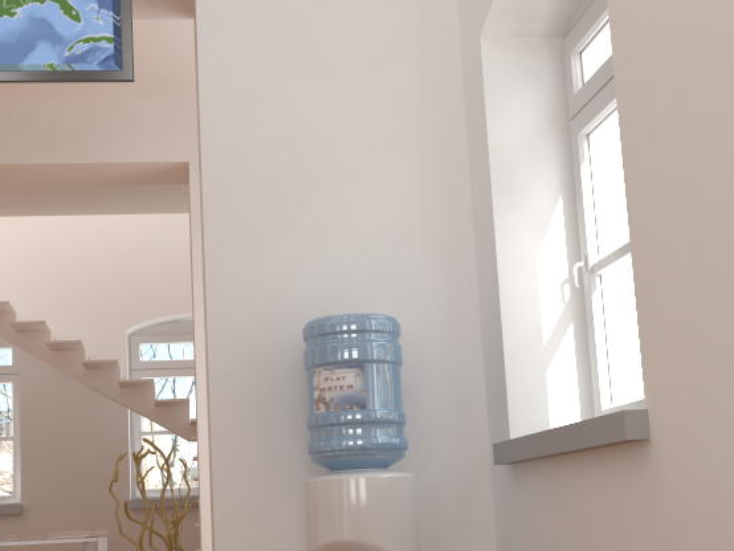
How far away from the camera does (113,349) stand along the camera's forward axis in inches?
430

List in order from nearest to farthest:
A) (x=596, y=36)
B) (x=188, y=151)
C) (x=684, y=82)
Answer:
(x=684, y=82)
(x=596, y=36)
(x=188, y=151)

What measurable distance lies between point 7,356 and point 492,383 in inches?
365

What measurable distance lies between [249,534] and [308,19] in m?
2.16

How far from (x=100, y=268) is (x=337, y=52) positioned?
657 cm

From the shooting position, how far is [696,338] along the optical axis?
9.50ft

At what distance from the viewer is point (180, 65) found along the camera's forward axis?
6.86m

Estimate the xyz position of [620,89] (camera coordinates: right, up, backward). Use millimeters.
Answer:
(704, 516, -3347)

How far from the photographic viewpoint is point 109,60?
4758mm

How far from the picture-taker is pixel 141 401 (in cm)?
1019

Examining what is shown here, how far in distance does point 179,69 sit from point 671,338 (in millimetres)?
4519

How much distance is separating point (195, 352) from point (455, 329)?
266cm

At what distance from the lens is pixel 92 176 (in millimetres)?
7518

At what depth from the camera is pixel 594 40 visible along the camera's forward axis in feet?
15.1

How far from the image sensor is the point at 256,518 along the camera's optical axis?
4.55m

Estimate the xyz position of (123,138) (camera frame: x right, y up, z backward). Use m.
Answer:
(-1.52, 0.85, -7.30)

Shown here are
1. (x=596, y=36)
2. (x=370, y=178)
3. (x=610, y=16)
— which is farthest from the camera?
(x=370, y=178)

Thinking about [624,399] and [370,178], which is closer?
[624,399]

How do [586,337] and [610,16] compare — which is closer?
[610,16]

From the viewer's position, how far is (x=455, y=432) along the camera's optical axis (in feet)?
15.6

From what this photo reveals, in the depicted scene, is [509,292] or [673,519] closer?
[673,519]

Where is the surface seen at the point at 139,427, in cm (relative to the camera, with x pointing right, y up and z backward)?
(-218, -146, -1113)

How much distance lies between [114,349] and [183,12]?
20.3ft
